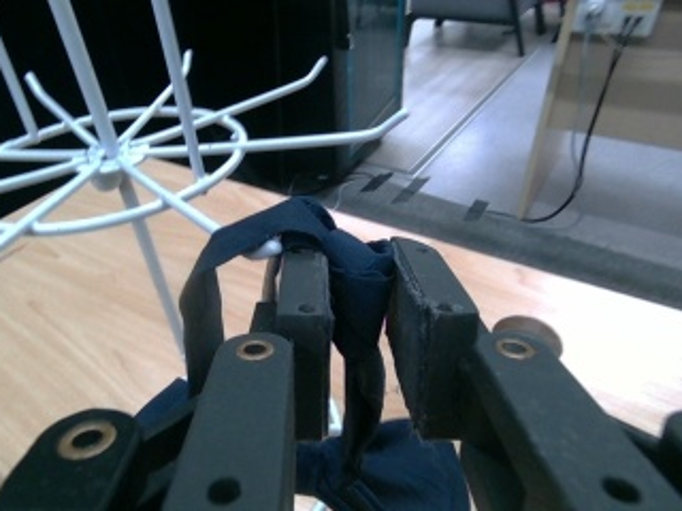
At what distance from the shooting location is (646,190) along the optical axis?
166.7 cm

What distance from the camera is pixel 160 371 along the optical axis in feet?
1.10

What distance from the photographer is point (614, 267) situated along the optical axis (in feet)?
4.51

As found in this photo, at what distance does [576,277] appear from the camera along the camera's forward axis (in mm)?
1350

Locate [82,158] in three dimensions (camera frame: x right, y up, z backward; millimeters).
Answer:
(-92, 34, -160)

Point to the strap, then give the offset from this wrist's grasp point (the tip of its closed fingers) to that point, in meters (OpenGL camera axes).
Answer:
(354, 309), offset (-0.001, -0.005, 0.017)

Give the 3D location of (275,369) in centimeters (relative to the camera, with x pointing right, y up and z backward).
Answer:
(-0.9, -1.6, -6.5)

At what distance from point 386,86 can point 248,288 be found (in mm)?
1676

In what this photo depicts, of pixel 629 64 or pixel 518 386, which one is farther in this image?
pixel 629 64

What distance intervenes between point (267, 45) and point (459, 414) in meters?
1.34

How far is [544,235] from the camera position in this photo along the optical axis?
1504 mm

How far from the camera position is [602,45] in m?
1.16

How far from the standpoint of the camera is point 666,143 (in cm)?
123.4

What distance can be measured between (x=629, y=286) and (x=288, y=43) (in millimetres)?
1165

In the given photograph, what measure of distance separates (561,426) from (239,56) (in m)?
1.40

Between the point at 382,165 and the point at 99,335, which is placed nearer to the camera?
the point at 99,335

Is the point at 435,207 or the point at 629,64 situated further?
the point at 435,207

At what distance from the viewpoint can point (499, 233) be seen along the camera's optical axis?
1.52m
